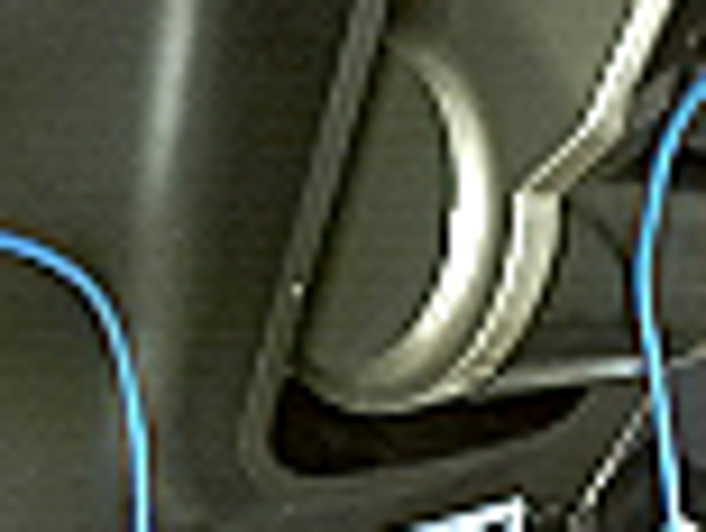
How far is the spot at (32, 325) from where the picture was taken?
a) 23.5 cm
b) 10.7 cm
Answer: a
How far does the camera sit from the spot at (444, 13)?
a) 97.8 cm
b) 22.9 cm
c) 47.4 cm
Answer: b
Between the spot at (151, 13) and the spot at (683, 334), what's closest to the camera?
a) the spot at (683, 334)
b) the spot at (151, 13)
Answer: b
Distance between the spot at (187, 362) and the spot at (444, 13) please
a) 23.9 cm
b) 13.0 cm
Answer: b
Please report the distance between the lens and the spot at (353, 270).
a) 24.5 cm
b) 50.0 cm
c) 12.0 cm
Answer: a
